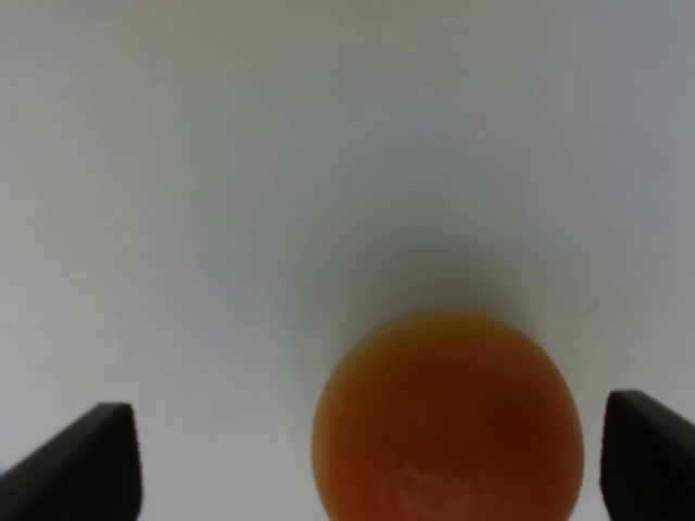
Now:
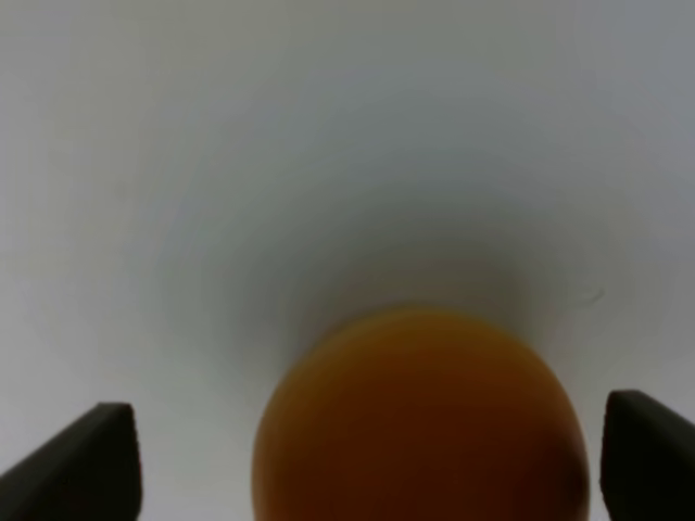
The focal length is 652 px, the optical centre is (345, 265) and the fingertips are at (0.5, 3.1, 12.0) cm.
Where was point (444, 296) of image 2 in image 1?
[461, 304]
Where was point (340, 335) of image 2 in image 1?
[379, 333]
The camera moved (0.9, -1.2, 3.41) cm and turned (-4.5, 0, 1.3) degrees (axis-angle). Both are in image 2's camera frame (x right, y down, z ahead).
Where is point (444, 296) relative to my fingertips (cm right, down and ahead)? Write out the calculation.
In image 1: (461, 304)
Lens distortion: small
Without the rotation = (461, 304) rotated by (4.5, 0, -1.3) degrees = (461, 250)
Disparity in y = 250 − 296 = -46 px
Pixels from centre = 250 − 265 = -15 px
Depth = (focal length × move down − pixels from centre × move ahead) ÷ disparity = (652 × (-1.2) − (-15) × 3.41) ÷ (-46) = (-782.4 − (-51.15)) ÷ (-46) = -731.25 ÷ (-46) = 15.9 cm
Right of the camera = (x − centre x) × depth ÷ focal length = (444 − 345) × 15.9 ÷ 652 = 2.4 cm
Down from the camera = (y − centre y) × depth ÷ focal length = (296 − 265) × 15.9 ÷ 652 = 0.8 cm
Offset = (right, down, depth) − fingertips = (2.4, 0.8, 15.9) − (0.5, 3.1, 12.0) = (1.9, -2.3, 3.9) cm
Between the fingers? no
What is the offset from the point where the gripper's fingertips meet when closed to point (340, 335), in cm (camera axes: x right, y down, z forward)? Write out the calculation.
In image 1: (379, 333)
Lens distortion: small
Without the rotation = (379, 333) rotated by (4.5, 0, -1.3) degrees = (380, 281)
Disparity in y = 281 − 335 = -54 px
Pixels from centre = 281 − 265 = 16 px
Depth = (focal length × move down − pixels from centre × move ahead) ÷ disparity = (652 × (-1.2) − 16 × 3.41) ÷ (-54) = (-782.4 − 54.56) ÷ (-54) = -836.96 ÷ (-54) = 15.5 cm
Right of the camera = (x − centre x) × depth ÷ focal length = (340 − 345) × 15.5 ÷ 652 = -0.1 cm
Down from the camera = (y − centre y) × depth ÷ focal length = (335 − 265) × 15.5 ÷ 652 = 1.7 cm
Offset = (right, down, depth) − fingertips = (-0.1, 1.7, 15.5) − (0.5, 3.1, 12.0) = (-0.6, -1.4, 3.5) cm
Between the fingers? no
